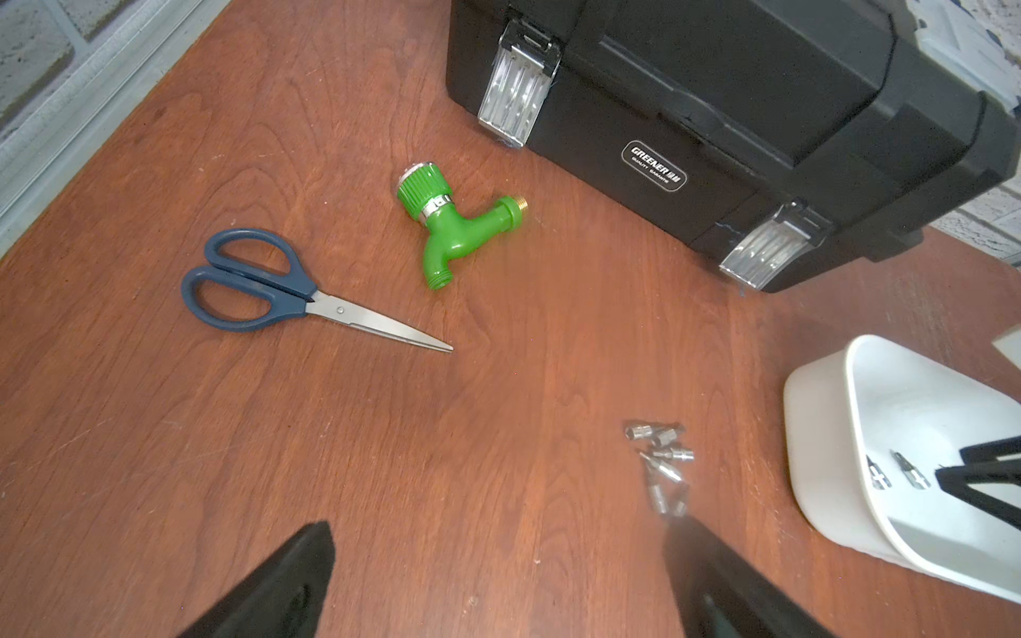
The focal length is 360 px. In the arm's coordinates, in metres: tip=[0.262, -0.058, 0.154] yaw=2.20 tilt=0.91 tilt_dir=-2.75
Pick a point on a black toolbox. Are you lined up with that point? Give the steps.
Black toolbox: pixel (774, 125)
Spot straight below the gripper: (436, 508)
Error right in the image: about 0.204 m
Error up in the image: about 0.231 m
Image right, in the arm's axes = (cos(yaw), sin(yaw)) = (cos(2.20), sin(2.20)) = (-0.589, 0.808)
Image up, in the arm's axes = (-sin(yaw), cos(yaw)) = (-0.808, -0.589)
Move = error right * image right + error up * image up = 0.204 * (-0.589, 0.808) + 0.231 * (-0.808, -0.589) = (-0.307, 0.029) m
New position = tip + move = (0.262, -0.058) + (-0.307, 0.029) = (-0.045, -0.029) m
Length of the move = sqrt((-0.307)^2 + 0.029^2) = 0.308 m
Lined up (within 0.02 m)? 0.308 >= 0.02, so no
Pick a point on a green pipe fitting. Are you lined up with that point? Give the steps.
Green pipe fitting: pixel (459, 235)
Spot straight below the gripper: (436, 508)
Error right in the image: about 0.001 m
Error up in the image: about 0.174 m
Image right, in the arm's axes = (cos(yaw), sin(yaw)) = (cos(2.20), sin(2.20)) = (-0.589, 0.808)
Image up, in the arm's axes = (-sin(yaw), cos(yaw)) = (-0.808, -0.589)
Move = error right * image right + error up * image up = 0.001 * (-0.589, 0.808) + 0.174 * (-0.808, -0.589) = (-0.141, -0.102) m
New position = tip + move = (0.262, -0.058) + (-0.141, -0.102) = (0.121, -0.160) m
Length of the move = sqrt((-0.141)^2 + (-0.102)^2) = 0.174 m
Lined up (within 0.02 m)? 0.174 >= 0.02, so no
